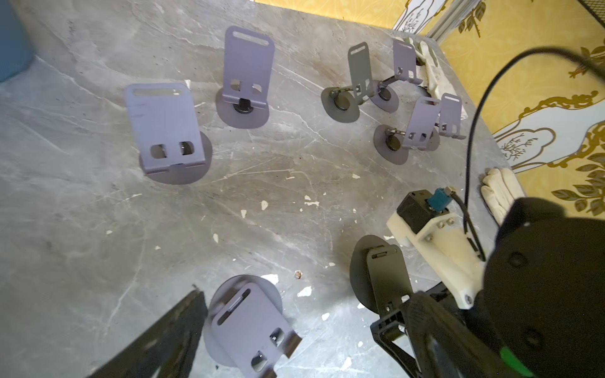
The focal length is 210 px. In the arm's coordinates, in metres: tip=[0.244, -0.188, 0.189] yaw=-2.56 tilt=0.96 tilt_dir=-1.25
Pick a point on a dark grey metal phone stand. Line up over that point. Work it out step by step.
Dark grey metal phone stand: pixel (242, 106)
Where the gripper would land: (252, 296)
Gap right in the image ~ -0.040 m
Gap up in the image ~ 0.240 m
Image right, in the arm's axes = (cos(yaw), sin(yaw)) = (cos(-2.56), sin(-2.56)) = (-0.836, -0.549)
Image up, in the arm's axes = (-sin(yaw), cos(yaw)) = (0.549, -0.836)
Move = gap right * image right + gap up * image up = -0.040 * (-0.836, -0.549) + 0.240 * (0.549, -0.836) = (0.165, -0.179) m
Target = tip + move = (0.244, -0.188) + (0.165, -0.179) = (0.409, -0.367) m
Distance to move = sqrt(0.165**2 + (-0.179)**2) = 0.243 m
Already lined up (within 0.02 m)? 0.243 >= 0.02, so no
